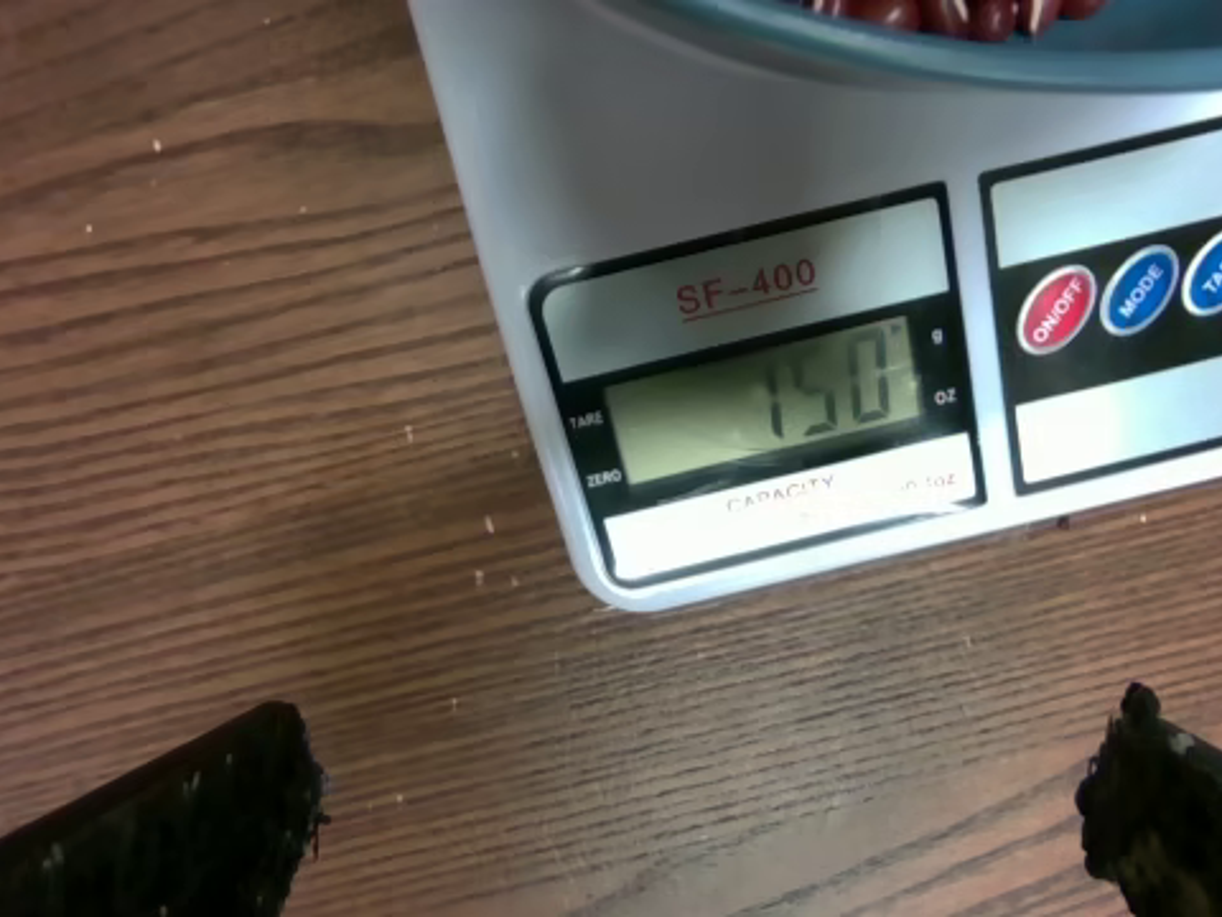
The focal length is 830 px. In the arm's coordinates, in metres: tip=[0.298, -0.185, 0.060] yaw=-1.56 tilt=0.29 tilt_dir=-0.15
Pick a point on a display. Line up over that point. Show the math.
Display: at (815, 390)
Where the gripper would land: (700, 598)
Gap right in the picture ≈ 0.019 m
Gap up in the picture ≈ 0.038 m
Picture right, in the arm's axes = (cos(yaw), sin(yaw)) = (cos(-1.56), sin(-1.56)) = (0.011, -1.000)
Picture up, in the arm's axes = (-sin(yaw), cos(yaw)) = (1.000, 0.011)
Move = gap right * picture right + gap up * picture up = 0.019 * (0.011, -1.000) + 0.038 * (1.000, 0.011) = (0.038, -0.019) m
Goal = tip + move = (0.298, -0.185) + (0.038, -0.019) = (0.336, -0.204) m
Distance to move = sqrt(0.038^2 + (-0.019)^2) = 0.042 m
Lined up already (within 0.02 m)? 0.042 >= 0.02, so no
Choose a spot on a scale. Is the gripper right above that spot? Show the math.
Scale: at (907, 319)
Where the gripper would land: (700, 598)
Gap right in the picture ≈ 0.035 m
Gap up in the picture ≈ 0.051 m
Picture right, in the arm's axes = (cos(yaw), sin(yaw)) = (cos(-1.56), sin(-1.56)) = (0.011, -1.000)
Picture up, in the arm's axes = (-sin(yaw), cos(yaw)) = (1.000, 0.011)
Move = gap right * picture right + gap up * picture up = 0.035 * (0.011, -1.000) + 0.051 * (1.000, 0.011) = (0.051, -0.034) m
Goal = tip + move = (0.298, -0.185) + (0.051, -0.034) = (0.349, -0.219) m
Distance to move = sqrt(0.051^2 + (-0.034)^2) = 0.061 m
Lined up (within 0.02 m)? 0.061 >= 0.02, so no
